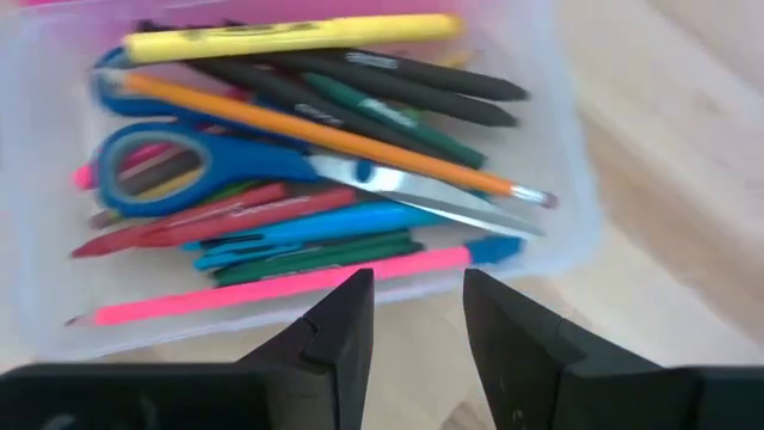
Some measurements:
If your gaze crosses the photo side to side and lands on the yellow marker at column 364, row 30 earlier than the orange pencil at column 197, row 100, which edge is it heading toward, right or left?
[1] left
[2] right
1
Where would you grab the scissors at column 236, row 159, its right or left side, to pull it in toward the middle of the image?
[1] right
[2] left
1
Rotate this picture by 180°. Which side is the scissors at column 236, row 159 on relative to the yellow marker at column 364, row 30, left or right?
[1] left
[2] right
2
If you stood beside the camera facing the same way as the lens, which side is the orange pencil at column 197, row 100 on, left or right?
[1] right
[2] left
2
